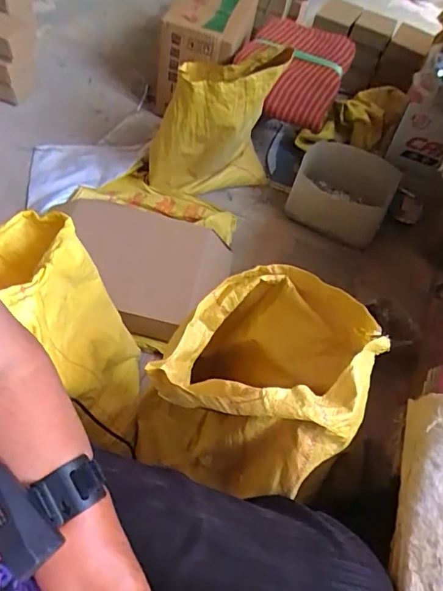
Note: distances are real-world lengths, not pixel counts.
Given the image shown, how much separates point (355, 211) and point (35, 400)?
0.909 m

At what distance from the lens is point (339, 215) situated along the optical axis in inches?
44.72

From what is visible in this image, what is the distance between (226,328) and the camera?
685 mm

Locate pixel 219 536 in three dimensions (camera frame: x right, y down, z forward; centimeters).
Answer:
(-0.1, 18.7, 36.9)

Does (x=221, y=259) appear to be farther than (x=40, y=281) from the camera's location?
Yes

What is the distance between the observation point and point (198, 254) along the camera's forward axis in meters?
1.128

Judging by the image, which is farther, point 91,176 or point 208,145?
point 91,176

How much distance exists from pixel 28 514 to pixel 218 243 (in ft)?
2.759

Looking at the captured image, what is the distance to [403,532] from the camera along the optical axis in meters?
0.400

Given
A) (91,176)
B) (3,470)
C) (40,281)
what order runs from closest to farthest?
(3,470) < (40,281) < (91,176)

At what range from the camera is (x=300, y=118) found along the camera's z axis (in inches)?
50.33

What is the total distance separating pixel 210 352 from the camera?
719mm

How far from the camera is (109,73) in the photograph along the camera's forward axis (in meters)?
1.826

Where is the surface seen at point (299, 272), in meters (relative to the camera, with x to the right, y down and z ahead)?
(0.099, -0.029, 0.600)

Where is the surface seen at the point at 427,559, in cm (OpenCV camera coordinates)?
(16.4, 21.1, 37.8)

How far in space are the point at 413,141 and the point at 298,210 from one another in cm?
33.5

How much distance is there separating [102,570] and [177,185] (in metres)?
1.031

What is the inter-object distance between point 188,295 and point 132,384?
0.309 m

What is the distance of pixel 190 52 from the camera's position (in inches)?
50.50

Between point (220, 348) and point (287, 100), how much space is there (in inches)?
31.98

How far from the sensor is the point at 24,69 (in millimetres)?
1389

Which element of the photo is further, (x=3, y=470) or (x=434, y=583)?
(x=434, y=583)

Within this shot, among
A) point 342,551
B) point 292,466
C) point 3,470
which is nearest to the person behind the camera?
point 3,470
